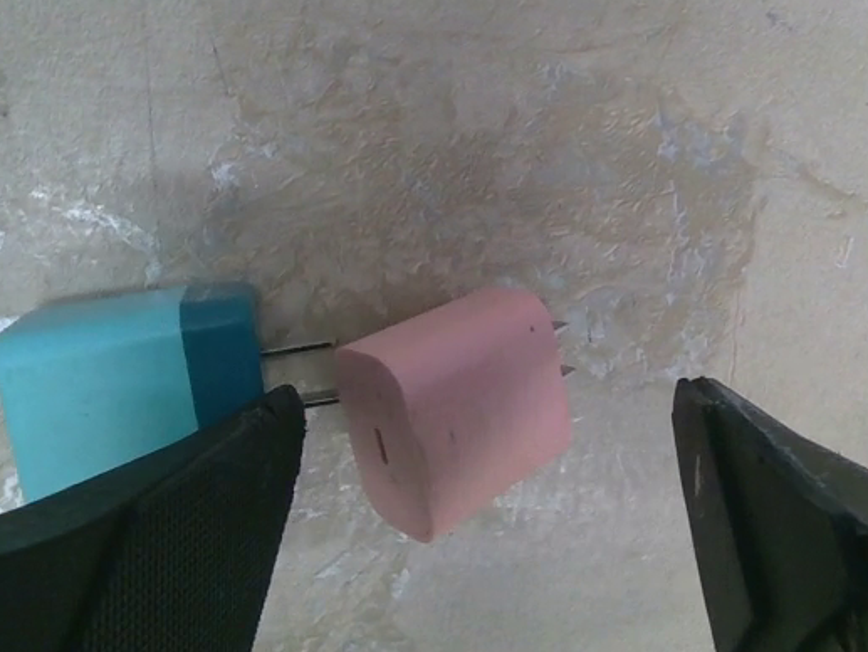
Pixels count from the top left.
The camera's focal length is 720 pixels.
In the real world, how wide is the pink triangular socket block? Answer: 49mm.
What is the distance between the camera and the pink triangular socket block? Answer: 151mm.
